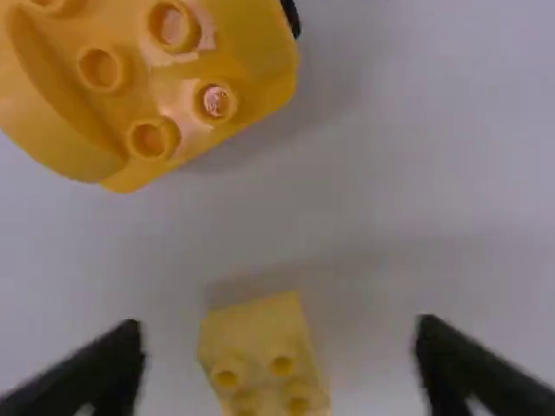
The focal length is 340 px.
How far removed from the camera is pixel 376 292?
11.2 centimetres

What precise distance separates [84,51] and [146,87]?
0.012 meters

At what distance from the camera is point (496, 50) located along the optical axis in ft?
0.281

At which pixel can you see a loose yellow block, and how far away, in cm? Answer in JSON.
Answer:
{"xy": [259, 334], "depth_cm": 9.6}

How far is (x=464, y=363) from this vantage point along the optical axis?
6.9cm

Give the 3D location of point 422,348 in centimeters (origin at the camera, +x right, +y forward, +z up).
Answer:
(3.8, 8.8, -3.6)

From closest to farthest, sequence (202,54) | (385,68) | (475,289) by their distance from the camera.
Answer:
1. (202,54)
2. (385,68)
3. (475,289)

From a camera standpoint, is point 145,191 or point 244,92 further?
point 145,191

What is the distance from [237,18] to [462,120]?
0.218 feet

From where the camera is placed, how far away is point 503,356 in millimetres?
123

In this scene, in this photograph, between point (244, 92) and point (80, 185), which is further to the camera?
point (80, 185)

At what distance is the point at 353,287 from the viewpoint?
11.1cm

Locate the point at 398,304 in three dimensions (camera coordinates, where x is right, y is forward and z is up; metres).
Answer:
(0.040, 0.114, -0.031)

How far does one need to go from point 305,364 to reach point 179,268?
0.158 feet

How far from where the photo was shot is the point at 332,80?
0.088 m

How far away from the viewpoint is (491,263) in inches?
4.27

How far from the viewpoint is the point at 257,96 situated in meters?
0.071
